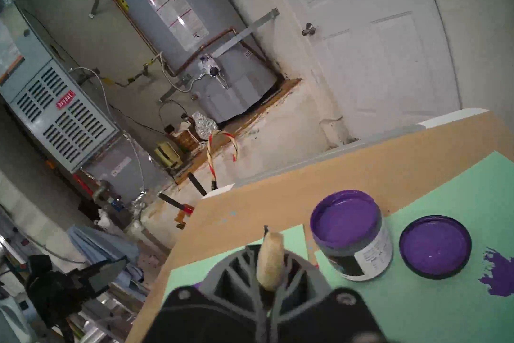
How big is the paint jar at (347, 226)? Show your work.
Actual size ≈ 9.8 cm
Edge pixels: (332, 193), (371, 278)
Size in pixels = √((371 - 332)² + (278 - 193)²) = 94 px
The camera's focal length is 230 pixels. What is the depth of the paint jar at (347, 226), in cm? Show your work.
Distance = focal length · actual size / size in pixels = 230 · 9.8 / 94 = 24.0 cm
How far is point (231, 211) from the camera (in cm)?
48.6
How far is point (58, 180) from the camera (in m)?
1.41
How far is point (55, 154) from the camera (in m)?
1.05
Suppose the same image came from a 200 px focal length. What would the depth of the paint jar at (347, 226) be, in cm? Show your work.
Distance = focal length · actual size / size in pixels = 200 · 9.8 / 94 = 20.9 cm
